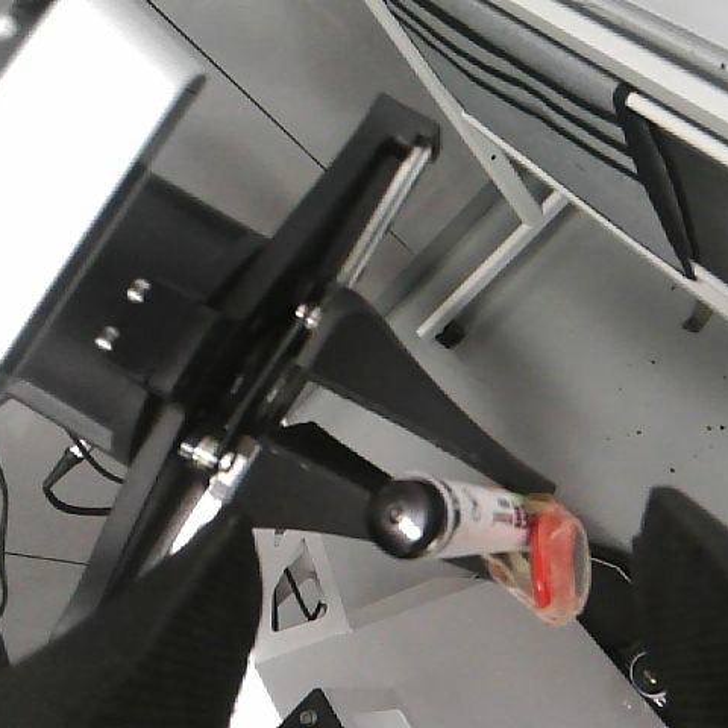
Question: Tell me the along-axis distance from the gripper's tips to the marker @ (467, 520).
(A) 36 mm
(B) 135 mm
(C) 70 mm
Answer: (A)

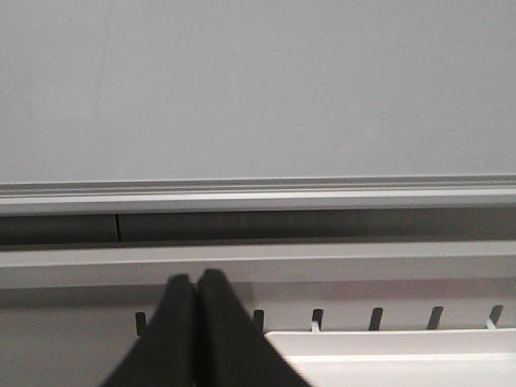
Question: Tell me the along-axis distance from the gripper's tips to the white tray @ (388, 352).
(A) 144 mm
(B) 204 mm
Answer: (B)

